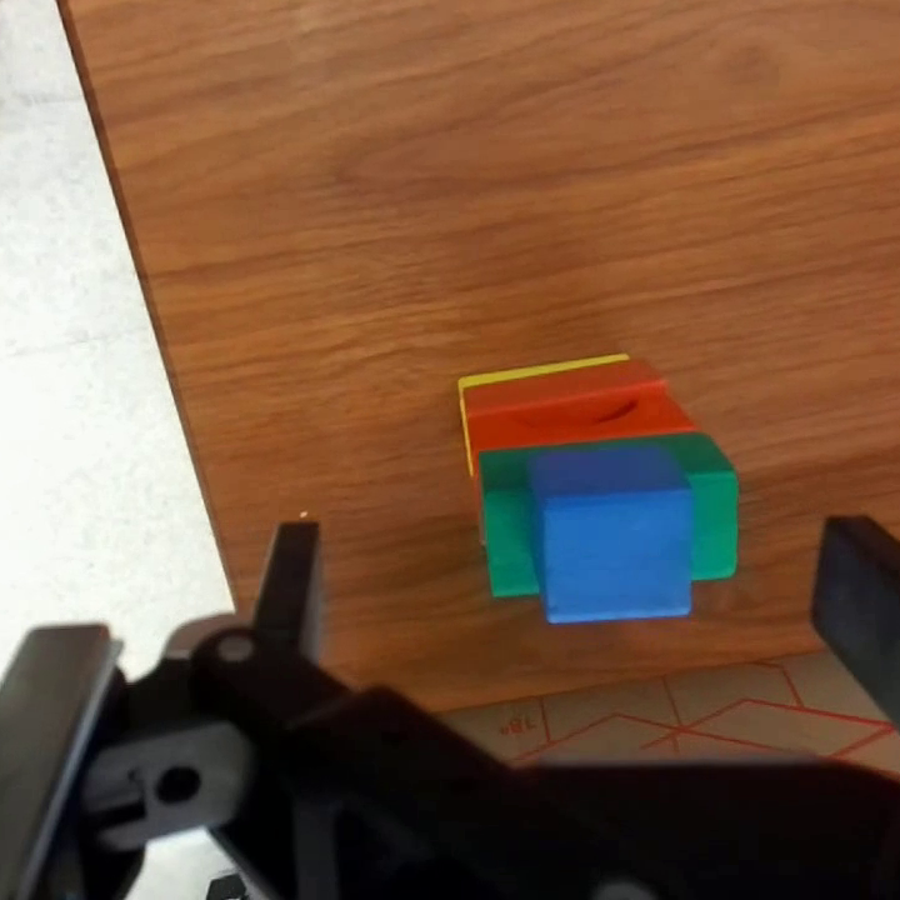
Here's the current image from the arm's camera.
Does the blue block measure wider than 50 mm across?
Answer:
No
How far into the scene is the blue block, counting from the camera? In millimetres, please.
Answer:
195 mm
